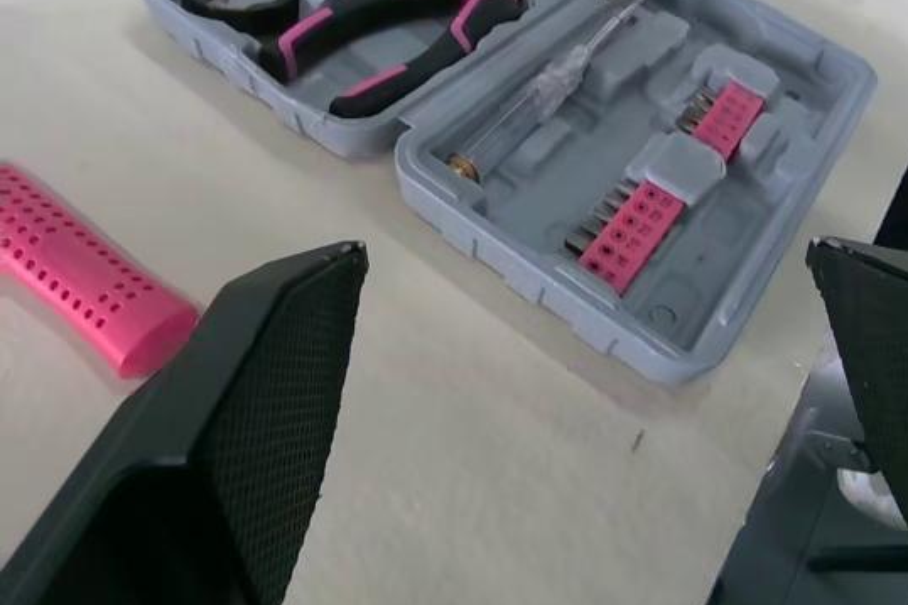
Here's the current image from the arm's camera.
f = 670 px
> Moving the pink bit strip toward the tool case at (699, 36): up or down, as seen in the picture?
up
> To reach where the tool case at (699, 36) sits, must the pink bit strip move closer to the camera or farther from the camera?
farther
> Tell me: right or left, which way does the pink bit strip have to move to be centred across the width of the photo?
left
